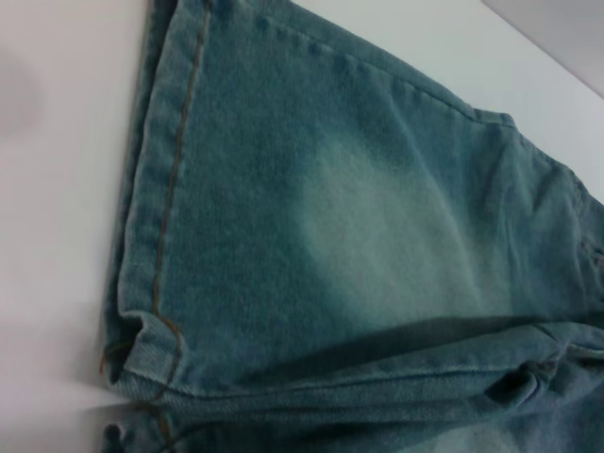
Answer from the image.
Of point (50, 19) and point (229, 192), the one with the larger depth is point (229, 192).
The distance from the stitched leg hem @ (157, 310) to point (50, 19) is 11 cm.
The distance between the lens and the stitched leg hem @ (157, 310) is 20 cm.
